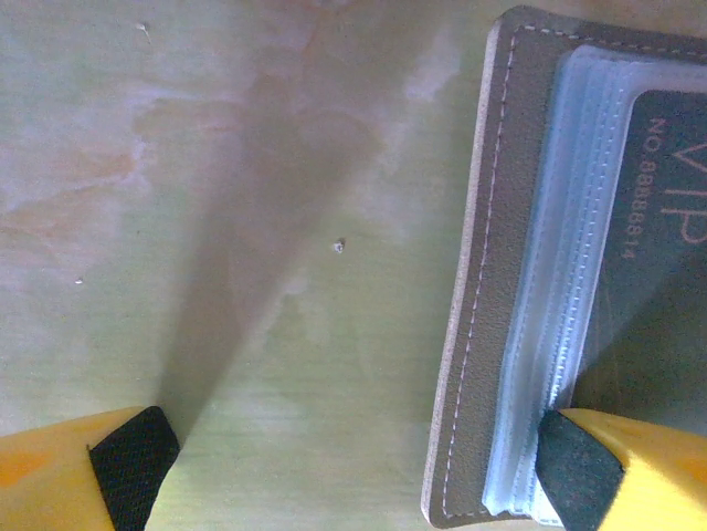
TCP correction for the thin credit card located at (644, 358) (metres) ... right 0.059; up 0.012
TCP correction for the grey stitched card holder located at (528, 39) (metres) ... right 0.032; up 0.070
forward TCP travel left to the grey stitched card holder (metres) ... 0.024
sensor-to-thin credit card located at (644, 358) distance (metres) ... 0.089
